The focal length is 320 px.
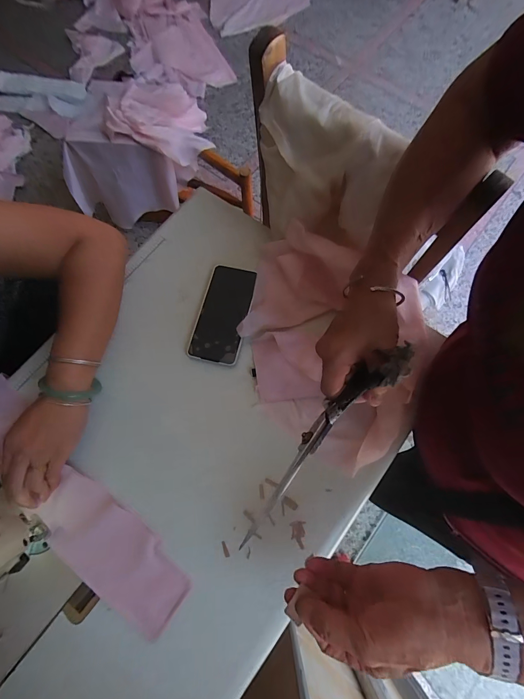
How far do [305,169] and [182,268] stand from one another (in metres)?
0.230

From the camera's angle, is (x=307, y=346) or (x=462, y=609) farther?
(x=307, y=346)

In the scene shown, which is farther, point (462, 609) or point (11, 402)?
point (11, 402)

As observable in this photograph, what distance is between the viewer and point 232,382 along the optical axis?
457 mm

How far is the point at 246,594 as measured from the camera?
14.74 inches

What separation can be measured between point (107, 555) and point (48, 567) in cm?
7.3

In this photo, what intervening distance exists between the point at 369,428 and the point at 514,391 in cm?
20.6

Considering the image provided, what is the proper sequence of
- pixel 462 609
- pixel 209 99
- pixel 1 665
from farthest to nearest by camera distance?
pixel 209 99
pixel 1 665
pixel 462 609

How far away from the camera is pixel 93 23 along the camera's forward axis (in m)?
1.734

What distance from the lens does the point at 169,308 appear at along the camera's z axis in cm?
49.4

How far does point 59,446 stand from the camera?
1.288ft

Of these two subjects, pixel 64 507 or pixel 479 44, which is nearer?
pixel 64 507

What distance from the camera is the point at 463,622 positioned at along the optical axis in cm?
23.1

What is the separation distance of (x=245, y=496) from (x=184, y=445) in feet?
0.344

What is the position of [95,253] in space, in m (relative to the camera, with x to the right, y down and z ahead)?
(-0.232, -0.132, 0.448)

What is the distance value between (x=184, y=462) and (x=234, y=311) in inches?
9.04

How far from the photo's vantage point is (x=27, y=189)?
1.436m

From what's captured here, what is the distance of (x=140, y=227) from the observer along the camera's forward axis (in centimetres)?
136.1

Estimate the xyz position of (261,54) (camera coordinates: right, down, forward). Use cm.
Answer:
(-0.1, -35.7, 40.8)

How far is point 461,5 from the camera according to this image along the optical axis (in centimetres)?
169.6

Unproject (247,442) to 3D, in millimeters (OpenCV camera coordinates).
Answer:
(-20, 128, 437)

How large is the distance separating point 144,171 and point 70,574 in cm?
117.0

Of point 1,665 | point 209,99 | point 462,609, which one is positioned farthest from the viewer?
point 209,99
